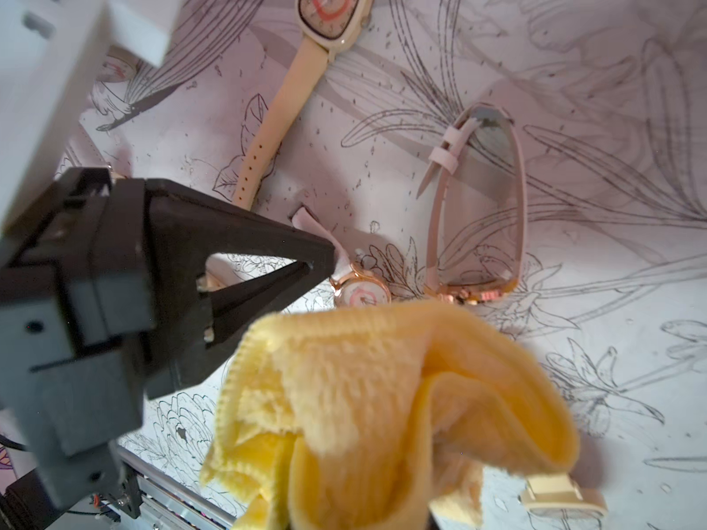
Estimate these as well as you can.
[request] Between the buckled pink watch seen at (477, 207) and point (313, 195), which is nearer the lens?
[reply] buckled pink watch seen at (477, 207)
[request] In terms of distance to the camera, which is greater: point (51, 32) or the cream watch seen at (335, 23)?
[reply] cream watch seen at (335, 23)
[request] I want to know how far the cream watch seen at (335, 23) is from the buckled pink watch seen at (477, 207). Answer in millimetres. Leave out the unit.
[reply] 99
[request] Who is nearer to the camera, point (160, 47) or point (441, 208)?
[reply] point (160, 47)
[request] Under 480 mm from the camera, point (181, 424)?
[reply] Yes
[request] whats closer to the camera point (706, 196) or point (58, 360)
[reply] point (58, 360)
